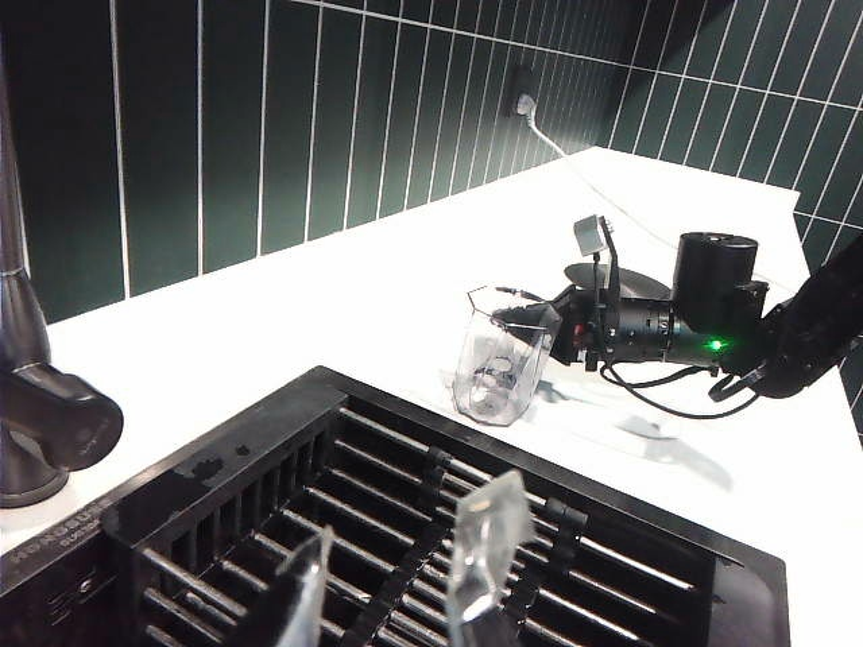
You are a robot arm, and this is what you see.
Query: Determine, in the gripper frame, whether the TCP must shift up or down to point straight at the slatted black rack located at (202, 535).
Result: Down.
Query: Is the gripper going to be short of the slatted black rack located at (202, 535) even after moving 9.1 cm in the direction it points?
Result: Yes.
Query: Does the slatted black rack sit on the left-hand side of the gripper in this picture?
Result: Yes.
